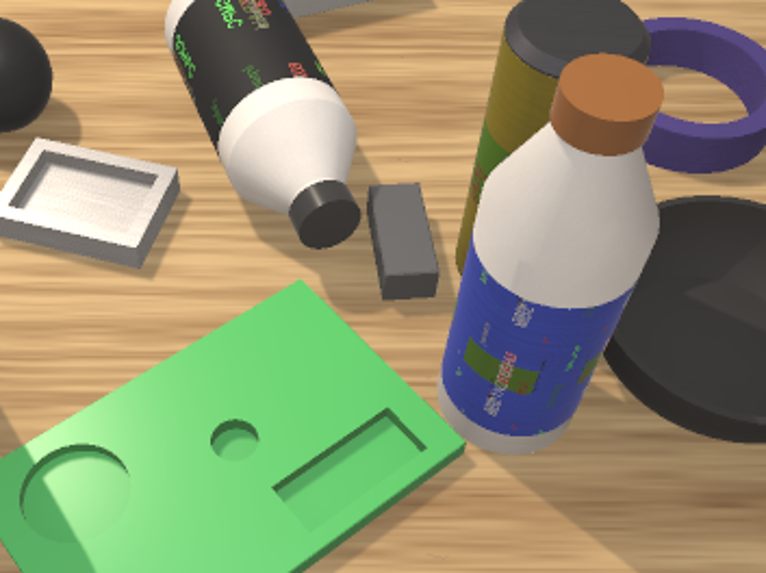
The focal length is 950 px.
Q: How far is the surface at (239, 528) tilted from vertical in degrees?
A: 90
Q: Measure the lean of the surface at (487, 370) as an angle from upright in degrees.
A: 0
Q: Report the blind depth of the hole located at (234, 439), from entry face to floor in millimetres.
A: 8
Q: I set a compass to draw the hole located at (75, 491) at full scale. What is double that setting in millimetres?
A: 43
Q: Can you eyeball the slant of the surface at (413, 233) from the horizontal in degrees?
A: 0
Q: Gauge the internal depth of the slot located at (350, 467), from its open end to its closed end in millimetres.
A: 7
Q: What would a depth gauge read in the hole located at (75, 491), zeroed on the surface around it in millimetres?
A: 6
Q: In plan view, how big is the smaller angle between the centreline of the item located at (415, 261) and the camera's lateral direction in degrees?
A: 82
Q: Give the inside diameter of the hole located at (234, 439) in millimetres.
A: 20
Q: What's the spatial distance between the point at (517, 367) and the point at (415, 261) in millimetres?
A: 100
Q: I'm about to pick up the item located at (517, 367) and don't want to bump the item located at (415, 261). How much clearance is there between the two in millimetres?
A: 30
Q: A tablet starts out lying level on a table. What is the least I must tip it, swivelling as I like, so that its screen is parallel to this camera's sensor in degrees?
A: 40
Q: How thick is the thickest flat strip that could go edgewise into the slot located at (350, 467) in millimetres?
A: 25
